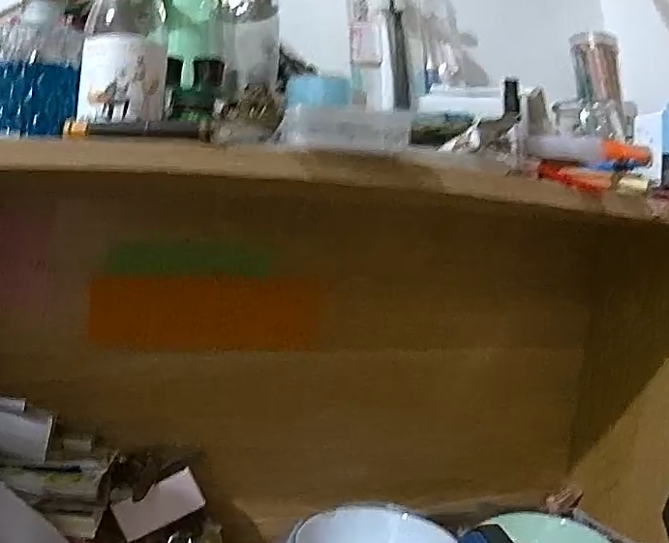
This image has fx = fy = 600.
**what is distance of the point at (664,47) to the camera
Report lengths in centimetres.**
56.0 centimetres

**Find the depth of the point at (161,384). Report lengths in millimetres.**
501 millimetres

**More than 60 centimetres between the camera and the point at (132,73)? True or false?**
false

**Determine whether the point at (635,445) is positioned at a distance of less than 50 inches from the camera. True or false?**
true

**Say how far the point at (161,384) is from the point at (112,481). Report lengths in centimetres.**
10.3 centimetres

